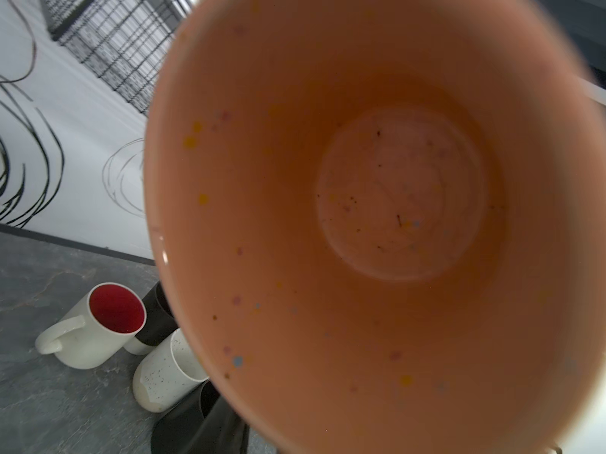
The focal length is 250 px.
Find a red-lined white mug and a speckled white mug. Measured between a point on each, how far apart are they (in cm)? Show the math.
Red-lined white mug: at (96, 333), depth ≈ 32.7 cm
Speckled white mug: at (166, 373), depth ≈ 36.9 cm
Difference in the image plane ≈ 9.8 cm
Depth difference = 36.9 − 32.7 = 4.2 cm
Total distance = √(difference in the image plane² + depth difference²) = √(9.8² + 4.2²) = 10.7 cm
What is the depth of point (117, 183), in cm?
48.1
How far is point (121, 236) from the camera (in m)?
0.56
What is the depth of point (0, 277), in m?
0.34
